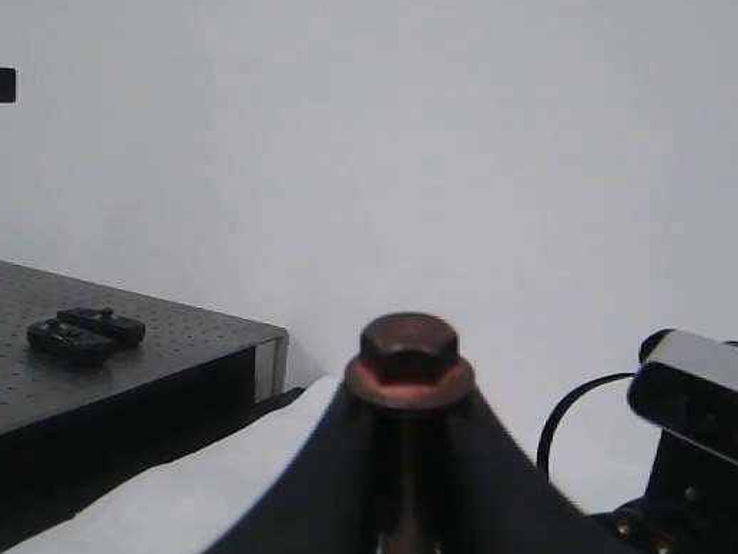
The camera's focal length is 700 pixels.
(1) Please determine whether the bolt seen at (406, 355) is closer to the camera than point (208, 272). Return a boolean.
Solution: true
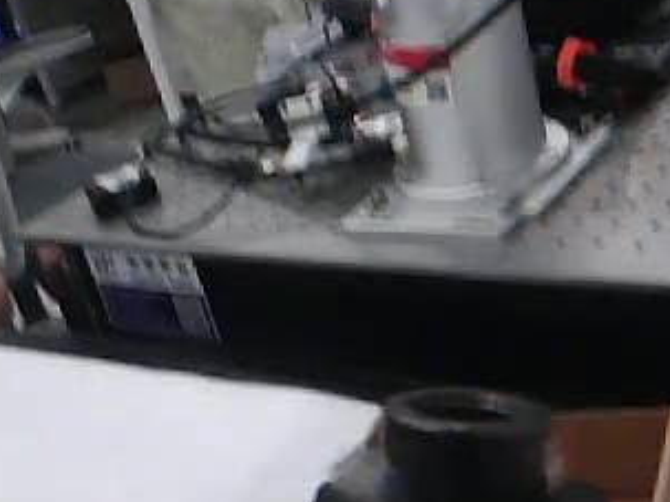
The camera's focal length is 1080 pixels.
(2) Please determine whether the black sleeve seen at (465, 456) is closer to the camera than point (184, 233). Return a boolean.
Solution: true
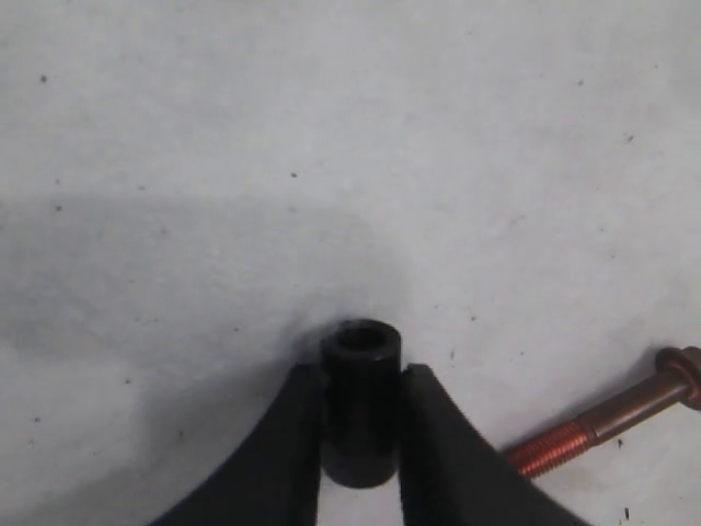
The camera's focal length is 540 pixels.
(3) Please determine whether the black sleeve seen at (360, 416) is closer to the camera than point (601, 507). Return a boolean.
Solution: true
